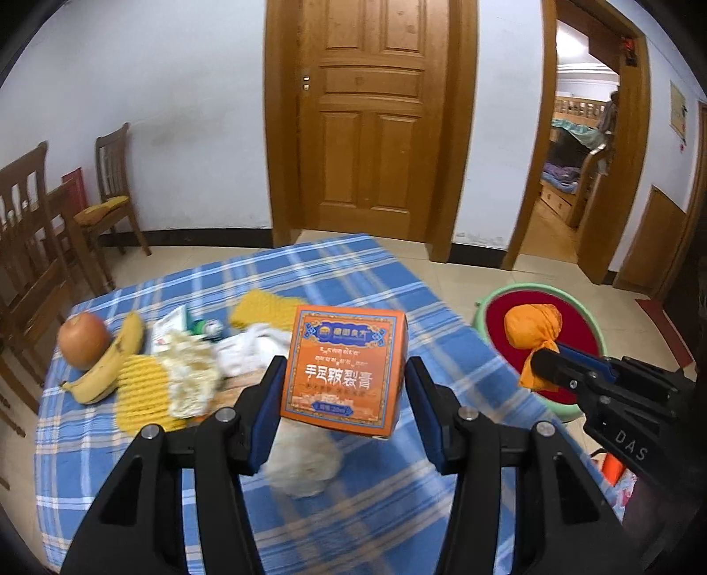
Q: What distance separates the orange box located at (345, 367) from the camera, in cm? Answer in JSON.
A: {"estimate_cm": 9.5}
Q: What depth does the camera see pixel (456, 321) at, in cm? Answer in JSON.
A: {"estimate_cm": 30.7}
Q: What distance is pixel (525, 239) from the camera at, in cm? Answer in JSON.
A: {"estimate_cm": 183.7}
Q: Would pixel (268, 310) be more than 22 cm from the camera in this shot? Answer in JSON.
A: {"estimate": true}
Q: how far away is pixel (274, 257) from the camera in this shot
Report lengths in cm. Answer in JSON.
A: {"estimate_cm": 40.5}
